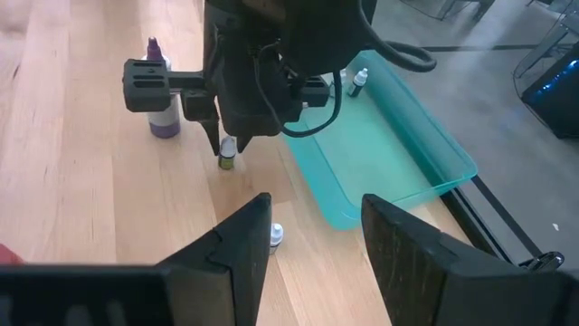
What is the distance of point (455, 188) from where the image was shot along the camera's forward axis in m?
0.385

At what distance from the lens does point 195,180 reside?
32.7 cm

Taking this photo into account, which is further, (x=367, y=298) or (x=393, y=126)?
(x=393, y=126)

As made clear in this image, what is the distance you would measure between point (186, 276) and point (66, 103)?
1.326 ft

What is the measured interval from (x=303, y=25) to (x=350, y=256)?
243 mm

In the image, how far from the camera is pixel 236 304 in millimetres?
66

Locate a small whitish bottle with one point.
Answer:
(276,235)

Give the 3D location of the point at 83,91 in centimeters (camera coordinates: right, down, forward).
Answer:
(-25.5, -8.9, 36.5)

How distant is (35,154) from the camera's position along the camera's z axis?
0.302 m

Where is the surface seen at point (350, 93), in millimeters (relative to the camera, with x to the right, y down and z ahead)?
(100, -109, 472)

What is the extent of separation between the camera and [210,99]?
0.842 feet

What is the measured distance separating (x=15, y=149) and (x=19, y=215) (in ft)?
0.257

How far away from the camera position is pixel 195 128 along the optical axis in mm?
371

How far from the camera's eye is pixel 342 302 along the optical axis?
0.285 m

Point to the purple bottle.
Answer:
[163, 118]

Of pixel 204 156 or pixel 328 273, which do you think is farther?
pixel 204 156

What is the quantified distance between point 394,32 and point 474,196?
1.605 meters

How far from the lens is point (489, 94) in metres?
2.252

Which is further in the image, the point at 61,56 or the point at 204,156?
the point at 61,56

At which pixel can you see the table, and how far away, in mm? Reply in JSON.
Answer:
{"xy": [204, 204], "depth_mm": 313}
